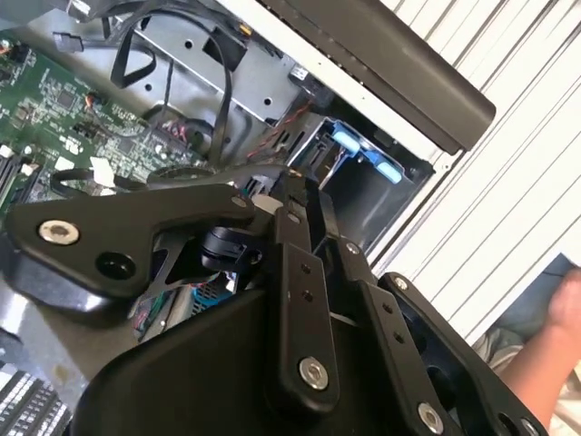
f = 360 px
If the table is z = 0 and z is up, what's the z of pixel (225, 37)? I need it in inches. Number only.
3.8
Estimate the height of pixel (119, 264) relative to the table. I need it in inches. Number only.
11.1
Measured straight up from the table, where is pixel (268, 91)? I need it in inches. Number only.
3.7
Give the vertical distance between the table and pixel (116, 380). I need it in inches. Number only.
11.9
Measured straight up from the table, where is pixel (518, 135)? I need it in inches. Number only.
0.0
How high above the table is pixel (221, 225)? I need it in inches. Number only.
9.8
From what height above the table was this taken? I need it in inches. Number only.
13.7
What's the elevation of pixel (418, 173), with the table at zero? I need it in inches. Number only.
6.1
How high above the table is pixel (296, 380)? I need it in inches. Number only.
11.8
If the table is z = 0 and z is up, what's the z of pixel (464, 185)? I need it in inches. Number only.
0.0
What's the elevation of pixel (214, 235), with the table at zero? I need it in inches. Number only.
9.9
